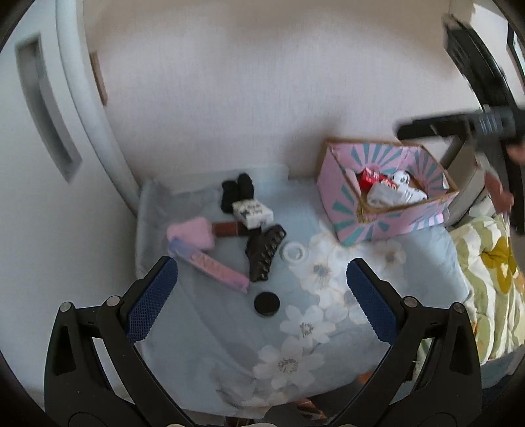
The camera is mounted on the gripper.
Prompt: Planning a pinch grasp: is the black round lid narrower than the 3 in finger gap?
(A) Yes (B) No
Response: A

Prompt: Which of the pink comb and the printed white box is at the front, depth-wise?
(A) the printed white box (B) the pink comb
Response: B

